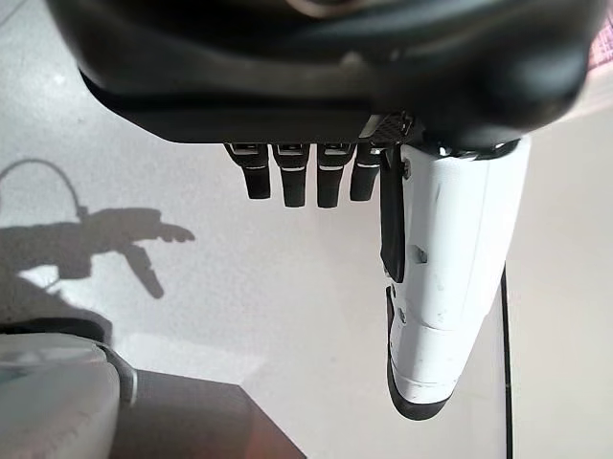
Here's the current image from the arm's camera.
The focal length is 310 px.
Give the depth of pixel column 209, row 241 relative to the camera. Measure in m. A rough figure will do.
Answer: 0.61 meters
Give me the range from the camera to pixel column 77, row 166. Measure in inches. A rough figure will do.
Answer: 19 inches
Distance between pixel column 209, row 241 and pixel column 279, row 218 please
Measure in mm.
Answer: 177 millimeters
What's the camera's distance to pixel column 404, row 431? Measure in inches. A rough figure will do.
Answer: 36 inches
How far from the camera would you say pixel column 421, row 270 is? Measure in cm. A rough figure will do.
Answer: 8 centimeters
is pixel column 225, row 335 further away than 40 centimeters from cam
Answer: yes
